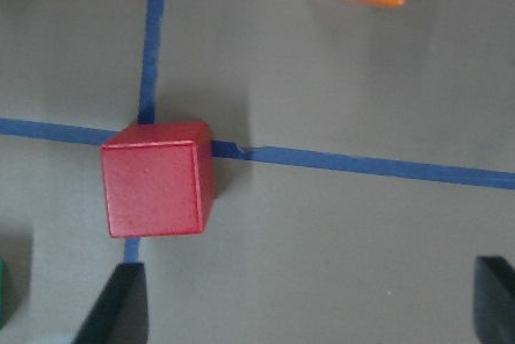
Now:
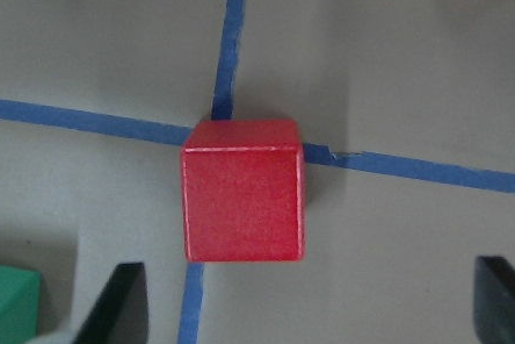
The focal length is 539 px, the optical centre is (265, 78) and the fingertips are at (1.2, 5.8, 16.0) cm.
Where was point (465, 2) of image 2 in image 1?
[339, 18]
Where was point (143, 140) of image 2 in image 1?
[83, 143]
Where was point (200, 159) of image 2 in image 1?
[117, 154]
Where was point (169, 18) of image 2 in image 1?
[99, 41]
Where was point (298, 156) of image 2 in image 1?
[195, 148]
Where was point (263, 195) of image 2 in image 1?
[169, 181]
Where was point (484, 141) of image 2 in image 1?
[363, 133]
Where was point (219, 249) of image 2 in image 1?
[136, 226]
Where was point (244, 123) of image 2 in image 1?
[161, 126]
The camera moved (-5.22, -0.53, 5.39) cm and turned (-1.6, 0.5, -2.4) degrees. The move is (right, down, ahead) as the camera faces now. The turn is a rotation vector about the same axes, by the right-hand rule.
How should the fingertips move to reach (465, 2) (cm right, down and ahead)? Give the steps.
In image 1: (339, 18)
Lens distortion: small
Corrected for the turn = (339, 18) rotated by (1.6, -0.5, 2.4) degrees = (337, 6)
Shift in x = 337 − 465 = -128 px
Pixels from centre = 337 − 265 = 72 px
Depth = (focal length × move right − pixels from centre × move ahead) / shift = (539 × (-5.22) − 72 × 5.39) / (-128) = (-2813.58 − 388.08) / (-128) = -3201.66 / (-128) = 25.0 cm
Right of the camera = (x − centre x) × depth / focal length = (465 − 265) × 25.0 / 539 = 9.3 cm
Down from the camera = (y − centre y) × depth / focal length = (2 − 78) × 25.0 / 539 = -3.5 cm
Offset = (right, down, depth) − fingertips = (9.3, -3.5, 25.0) − (1.2, 5.8, 16.0) = (8.1, -9.3, 9.0) cm
Would the fingertips close on that exact spot? no
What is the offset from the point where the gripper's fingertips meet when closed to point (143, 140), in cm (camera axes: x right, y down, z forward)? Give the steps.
In image 1: (83, 143)
Lens distortion: small
Corrected for the turn = (83, 143) rotated by (1.6, -0.5, 2.4) degrees = (76, 120)
Shift in x = 76 − 143 = -67 px
Pixels from centre = 76 − 265 = -189 px
Depth = (focal length × move right − pixels from centre × move ahead) / shift = (539 × (-5.22) − (-189) × 5.39) / (-67) = (-2813.58 − (-1018.71)) / (-67) = -1794.87 / (-67) = 26.8 cm
Right of the camera = (x − centre x) × depth / focal length = (143 − 265) × 26.8 / 539 = -6.1 cm
Down from the camera = (y − centre y) × depth / focal length = (140 − 78) × 26.8 / 539 = 3.1 cm
Offset = (right, down, depth) − fingertips = (-6.1, 3.1, 26.8) − (1.2, 5.8, 16.0) = (-7.3, -2.7, 10.8) cm
Would the fingertips close on that exact spot? no
